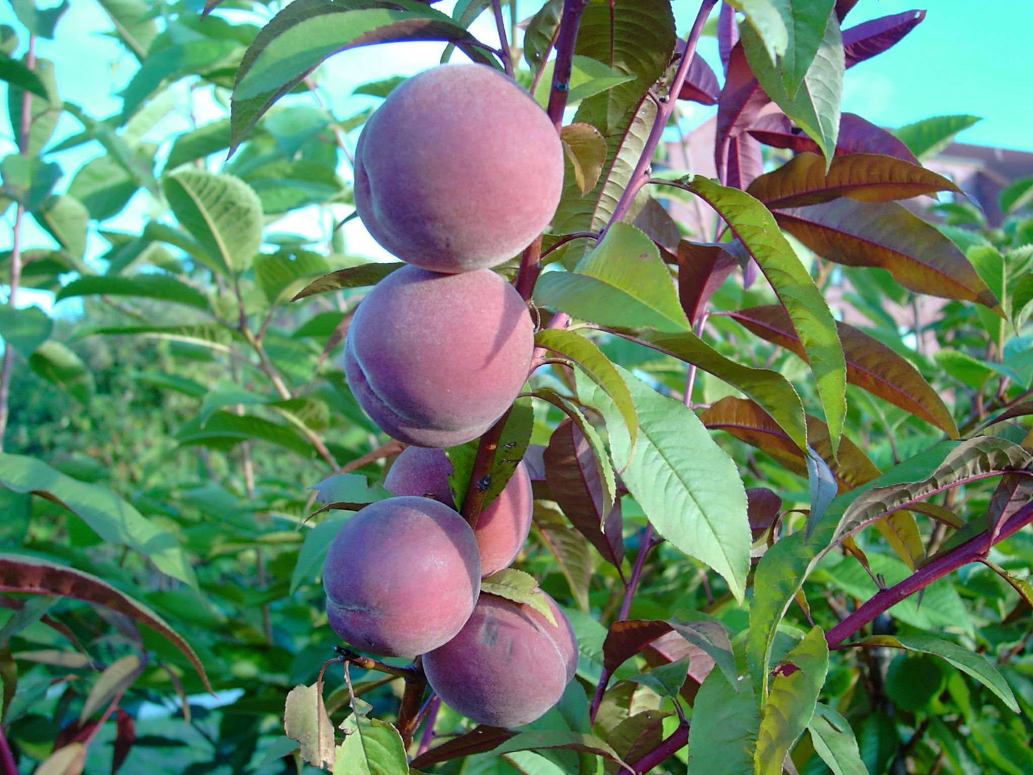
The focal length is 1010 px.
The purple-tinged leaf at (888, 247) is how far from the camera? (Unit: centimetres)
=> 39.1 centimetres.
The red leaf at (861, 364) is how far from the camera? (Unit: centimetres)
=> 39.9 centimetres.
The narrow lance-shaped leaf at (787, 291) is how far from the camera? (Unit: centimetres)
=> 32.0 centimetres.
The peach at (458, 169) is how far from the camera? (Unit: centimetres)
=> 27.6 centimetres.
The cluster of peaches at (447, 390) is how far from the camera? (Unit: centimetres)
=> 28.8 centimetres.
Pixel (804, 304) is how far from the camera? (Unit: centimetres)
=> 31.7 centimetres.
